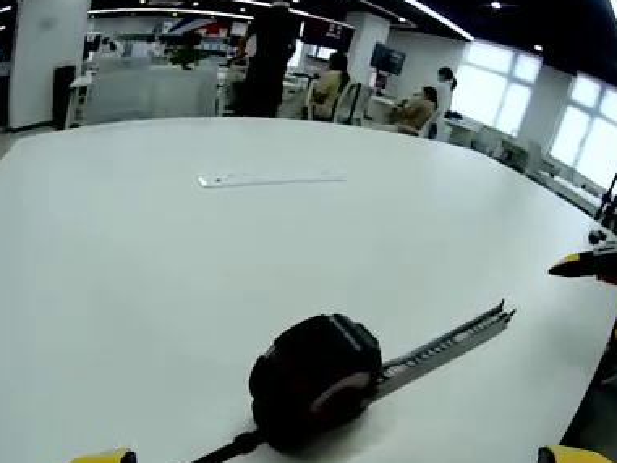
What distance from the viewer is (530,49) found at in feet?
15.049

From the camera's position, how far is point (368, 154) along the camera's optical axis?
0.972m

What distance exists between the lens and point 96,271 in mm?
321

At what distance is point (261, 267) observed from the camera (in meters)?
0.379

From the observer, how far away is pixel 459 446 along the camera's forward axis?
211 millimetres

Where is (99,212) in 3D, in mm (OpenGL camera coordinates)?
(-297, 37, -425)

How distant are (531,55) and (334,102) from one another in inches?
162.16

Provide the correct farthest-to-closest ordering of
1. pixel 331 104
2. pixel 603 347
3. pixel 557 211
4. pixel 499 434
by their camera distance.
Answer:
1. pixel 331 104
2. pixel 557 211
3. pixel 603 347
4. pixel 499 434

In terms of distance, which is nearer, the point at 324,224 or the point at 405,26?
the point at 324,224

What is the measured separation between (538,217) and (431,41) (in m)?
6.771

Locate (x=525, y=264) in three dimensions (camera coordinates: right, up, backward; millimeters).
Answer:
(403, -50, -550)

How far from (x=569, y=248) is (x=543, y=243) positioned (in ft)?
0.464

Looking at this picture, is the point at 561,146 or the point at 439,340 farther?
the point at 561,146

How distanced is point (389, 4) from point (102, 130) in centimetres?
637.1

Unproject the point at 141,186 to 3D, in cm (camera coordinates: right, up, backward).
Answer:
(-27.4, 8.1, -51.7)

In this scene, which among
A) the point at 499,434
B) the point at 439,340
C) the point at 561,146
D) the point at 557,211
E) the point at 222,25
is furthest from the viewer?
the point at 222,25

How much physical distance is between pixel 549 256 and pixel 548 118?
556.8 cm

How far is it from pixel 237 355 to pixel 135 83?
1075 mm

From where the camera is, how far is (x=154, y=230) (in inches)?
16.10

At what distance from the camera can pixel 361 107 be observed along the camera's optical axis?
3650 mm

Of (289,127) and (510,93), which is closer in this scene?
(289,127)

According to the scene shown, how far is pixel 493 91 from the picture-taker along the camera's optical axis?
17.523 feet

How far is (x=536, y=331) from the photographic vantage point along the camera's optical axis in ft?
1.200
